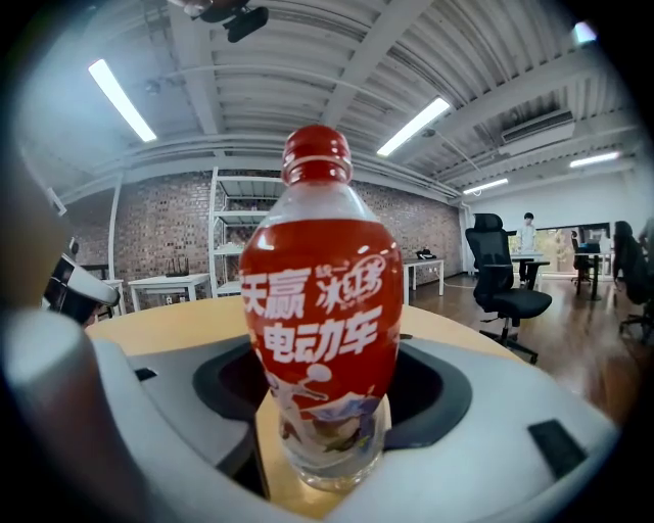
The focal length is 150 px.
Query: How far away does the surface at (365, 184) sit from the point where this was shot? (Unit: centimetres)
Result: approximately 274.3 cm
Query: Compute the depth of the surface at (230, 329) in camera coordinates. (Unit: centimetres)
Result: approximately 33.7 cm
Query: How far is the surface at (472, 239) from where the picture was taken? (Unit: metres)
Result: approximately 0.981 m
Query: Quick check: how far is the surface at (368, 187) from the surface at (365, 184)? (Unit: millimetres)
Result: approximately 84 mm
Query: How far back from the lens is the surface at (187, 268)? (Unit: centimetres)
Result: approximately 139.6 cm
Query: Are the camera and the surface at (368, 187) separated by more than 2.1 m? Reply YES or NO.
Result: YES
